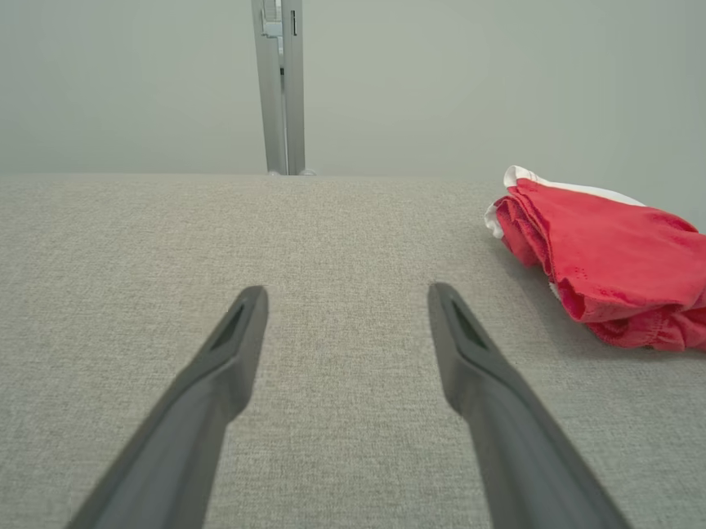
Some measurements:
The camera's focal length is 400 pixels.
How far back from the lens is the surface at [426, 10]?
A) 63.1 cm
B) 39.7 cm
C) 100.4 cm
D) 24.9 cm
A) 63.1 cm
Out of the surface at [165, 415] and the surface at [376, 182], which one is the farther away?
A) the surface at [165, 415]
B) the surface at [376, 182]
B) the surface at [376, 182]
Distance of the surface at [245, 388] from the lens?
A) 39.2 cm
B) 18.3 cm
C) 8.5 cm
C) 8.5 cm
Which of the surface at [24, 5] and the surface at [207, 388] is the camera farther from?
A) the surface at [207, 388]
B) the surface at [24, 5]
B) the surface at [24, 5]
